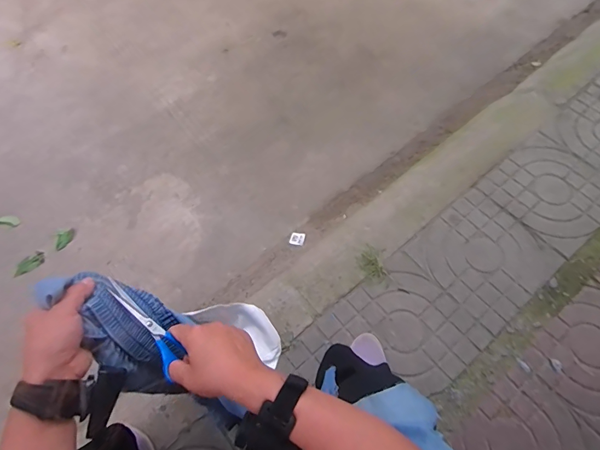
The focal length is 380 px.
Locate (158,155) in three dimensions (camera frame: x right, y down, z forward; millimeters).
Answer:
(-450, -220, 1212)

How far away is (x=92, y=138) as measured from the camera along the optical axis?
129.1 cm

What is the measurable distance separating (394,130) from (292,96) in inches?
14.48

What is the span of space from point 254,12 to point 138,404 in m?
1.480

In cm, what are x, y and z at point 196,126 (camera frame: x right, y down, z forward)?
(-34.9, -33.2, 128.3)

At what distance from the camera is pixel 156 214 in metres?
1.144

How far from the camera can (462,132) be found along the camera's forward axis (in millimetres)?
1179

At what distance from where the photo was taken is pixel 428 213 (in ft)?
3.379

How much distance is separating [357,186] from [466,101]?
1.679 feet

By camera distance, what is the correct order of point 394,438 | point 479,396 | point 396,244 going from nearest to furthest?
1. point 394,438
2. point 479,396
3. point 396,244

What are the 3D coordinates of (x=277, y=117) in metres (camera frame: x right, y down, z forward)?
(-0.076, -0.359, 1.275)

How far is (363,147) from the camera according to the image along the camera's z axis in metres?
1.211

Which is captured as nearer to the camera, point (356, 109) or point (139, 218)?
point (139, 218)

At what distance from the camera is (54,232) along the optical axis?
3.642 feet

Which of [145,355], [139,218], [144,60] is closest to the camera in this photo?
[145,355]

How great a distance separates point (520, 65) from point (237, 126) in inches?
40.31

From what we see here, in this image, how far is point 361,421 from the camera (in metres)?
0.367

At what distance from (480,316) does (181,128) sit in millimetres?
1054

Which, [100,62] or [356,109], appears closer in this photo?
[356,109]

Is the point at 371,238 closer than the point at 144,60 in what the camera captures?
Yes

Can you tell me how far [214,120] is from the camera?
4.239ft

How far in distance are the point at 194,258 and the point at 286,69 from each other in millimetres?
778

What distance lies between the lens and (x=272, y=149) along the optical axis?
4.048 feet
